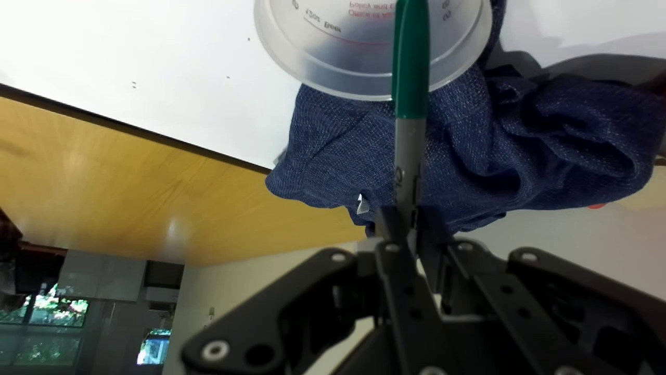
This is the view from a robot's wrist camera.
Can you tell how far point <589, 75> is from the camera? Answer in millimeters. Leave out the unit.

348

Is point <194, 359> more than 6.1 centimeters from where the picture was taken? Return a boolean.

True

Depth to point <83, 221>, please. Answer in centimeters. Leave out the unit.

124.3

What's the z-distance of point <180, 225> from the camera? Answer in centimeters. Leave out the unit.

117.8

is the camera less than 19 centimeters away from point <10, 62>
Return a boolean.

False

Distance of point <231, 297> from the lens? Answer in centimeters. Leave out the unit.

190.3

